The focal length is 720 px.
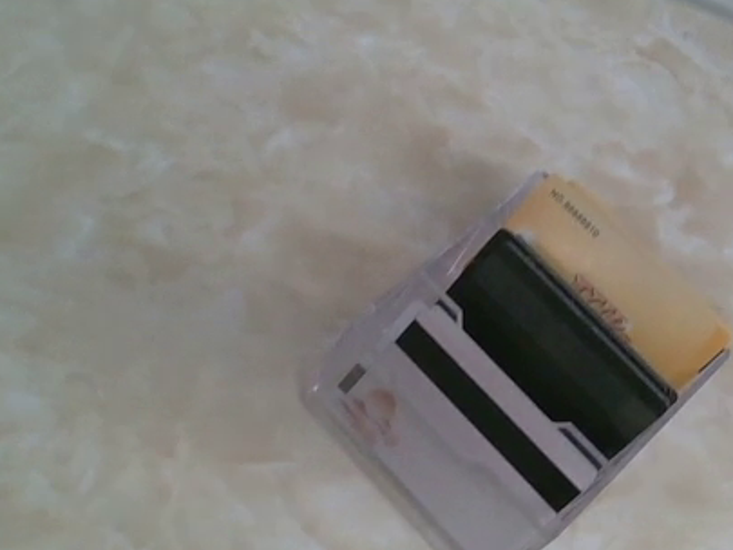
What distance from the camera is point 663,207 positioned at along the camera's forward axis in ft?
1.21

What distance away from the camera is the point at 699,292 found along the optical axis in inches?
13.58

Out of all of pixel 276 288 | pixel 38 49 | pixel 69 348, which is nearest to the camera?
pixel 69 348

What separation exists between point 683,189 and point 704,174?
0.02 meters

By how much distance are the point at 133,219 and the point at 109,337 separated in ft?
0.18

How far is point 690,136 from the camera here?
0.40 metres

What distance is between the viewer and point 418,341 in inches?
10.26

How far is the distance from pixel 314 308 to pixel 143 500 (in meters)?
0.10

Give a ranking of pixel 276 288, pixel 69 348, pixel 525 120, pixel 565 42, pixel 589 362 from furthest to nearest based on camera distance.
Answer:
pixel 565 42, pixel 525 120, pixel 276 288, pixel 69 348, pixel 589 362

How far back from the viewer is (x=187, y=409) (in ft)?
0.91

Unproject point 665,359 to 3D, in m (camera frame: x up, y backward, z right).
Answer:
(-0.031, -0.255, 0.111)

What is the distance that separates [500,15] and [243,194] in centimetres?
20.0

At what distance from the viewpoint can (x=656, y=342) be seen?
0.26m

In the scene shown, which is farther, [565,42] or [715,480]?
[565,42]

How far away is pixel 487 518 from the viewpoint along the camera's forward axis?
0.25 m

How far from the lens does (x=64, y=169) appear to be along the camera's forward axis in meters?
0.33

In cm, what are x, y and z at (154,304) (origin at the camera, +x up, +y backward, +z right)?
(-1.3, -29.8, -8.5)

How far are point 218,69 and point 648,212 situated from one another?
0.756 feet

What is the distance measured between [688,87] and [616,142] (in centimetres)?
7.6

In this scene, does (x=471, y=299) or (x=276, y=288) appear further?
(x=276, y=288)

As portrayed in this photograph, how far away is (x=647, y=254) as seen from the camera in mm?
261

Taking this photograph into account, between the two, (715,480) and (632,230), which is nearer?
(715,480)

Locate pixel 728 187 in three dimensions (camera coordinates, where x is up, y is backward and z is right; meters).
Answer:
(0.049, -0.386, 0.202)
